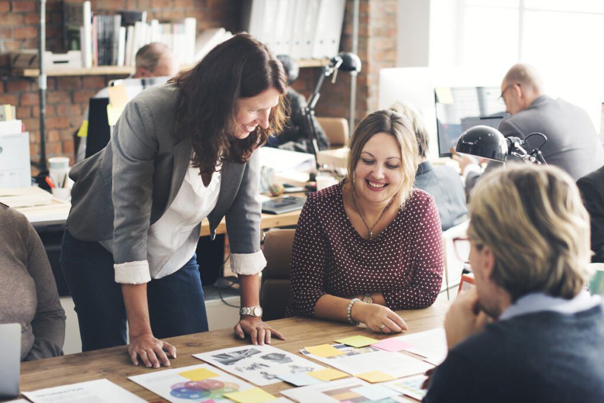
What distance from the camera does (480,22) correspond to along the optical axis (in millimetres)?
5117

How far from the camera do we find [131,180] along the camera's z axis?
1.67 metres

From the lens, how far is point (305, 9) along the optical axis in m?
5.40

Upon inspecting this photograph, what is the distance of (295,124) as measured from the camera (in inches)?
191

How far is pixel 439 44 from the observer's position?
5.35 m

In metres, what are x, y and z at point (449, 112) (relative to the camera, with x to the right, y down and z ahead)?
(0.72, -0.43, 3.66)

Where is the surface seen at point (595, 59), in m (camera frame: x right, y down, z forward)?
(1.69, -0.81, 4.31)

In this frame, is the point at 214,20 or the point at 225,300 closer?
the point at 225,300

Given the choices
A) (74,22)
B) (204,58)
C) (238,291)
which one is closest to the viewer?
(204,58)

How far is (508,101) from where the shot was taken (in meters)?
3.71

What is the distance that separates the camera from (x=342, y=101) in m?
5.68

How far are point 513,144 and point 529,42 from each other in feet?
9.62

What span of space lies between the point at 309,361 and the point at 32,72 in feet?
11.4

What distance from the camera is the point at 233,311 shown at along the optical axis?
311 cm

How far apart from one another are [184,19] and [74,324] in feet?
9.20

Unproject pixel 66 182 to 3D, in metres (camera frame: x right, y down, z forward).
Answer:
(-1.02, -0.08, 3.26)

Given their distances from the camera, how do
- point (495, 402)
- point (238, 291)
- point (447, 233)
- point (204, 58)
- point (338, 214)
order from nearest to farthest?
point (495, 402)
point (204, 58)
point (338, 214)
point (447, 233)
point (238, 291)

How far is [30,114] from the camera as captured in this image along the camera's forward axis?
479 centimetres

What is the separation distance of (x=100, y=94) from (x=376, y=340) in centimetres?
292

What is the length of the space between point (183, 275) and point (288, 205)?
3.95 ft

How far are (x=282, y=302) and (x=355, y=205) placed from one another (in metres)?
0.36

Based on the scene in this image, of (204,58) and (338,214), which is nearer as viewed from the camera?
(204,58)
